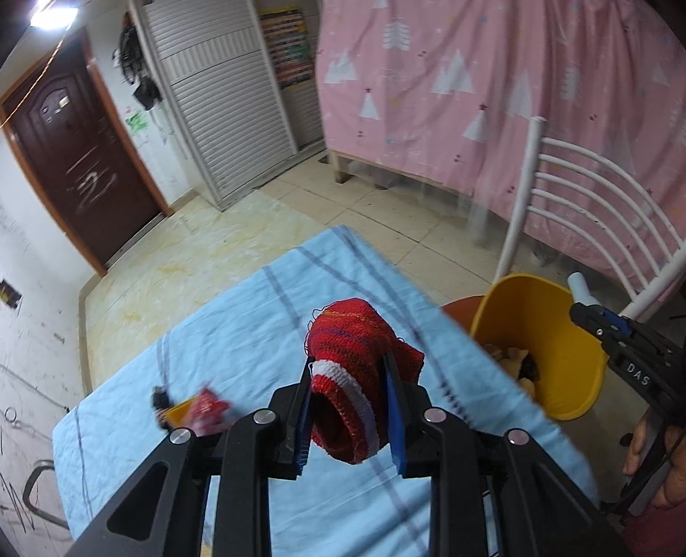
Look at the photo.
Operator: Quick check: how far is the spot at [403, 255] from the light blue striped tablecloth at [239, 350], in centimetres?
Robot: 113.5 centimetres
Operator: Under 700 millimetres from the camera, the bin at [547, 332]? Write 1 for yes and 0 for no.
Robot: 1
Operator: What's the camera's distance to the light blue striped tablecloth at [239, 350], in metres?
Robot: 0.253 metres
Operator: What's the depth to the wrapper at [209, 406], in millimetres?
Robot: 176 millimetres
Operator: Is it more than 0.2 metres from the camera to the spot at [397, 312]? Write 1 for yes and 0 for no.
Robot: 1
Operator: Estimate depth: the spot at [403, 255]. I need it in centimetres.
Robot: 130.4 centimetres
